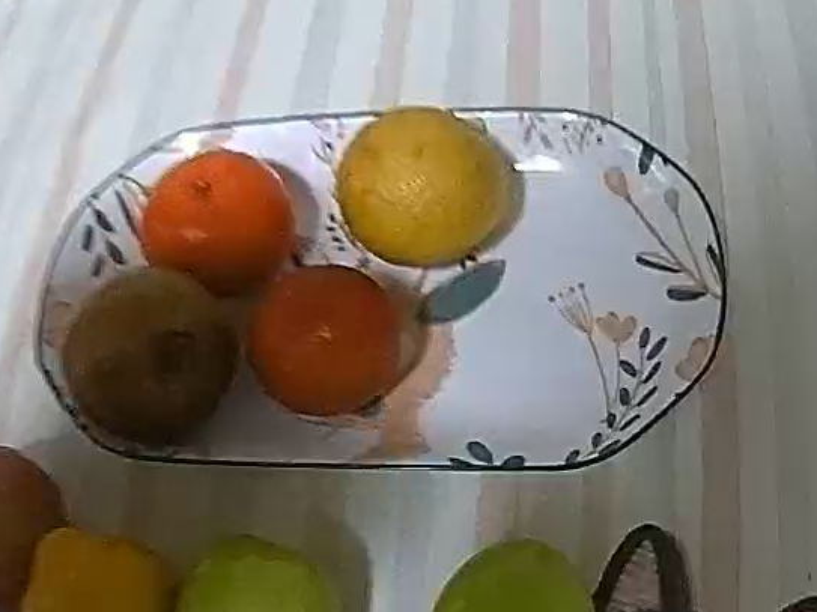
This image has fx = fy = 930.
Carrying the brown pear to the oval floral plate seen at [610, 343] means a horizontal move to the right in the frame.
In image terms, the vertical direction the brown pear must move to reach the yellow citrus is up.
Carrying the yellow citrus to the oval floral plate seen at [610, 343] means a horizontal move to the right in the frame.
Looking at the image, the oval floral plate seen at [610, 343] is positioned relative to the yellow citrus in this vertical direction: down.
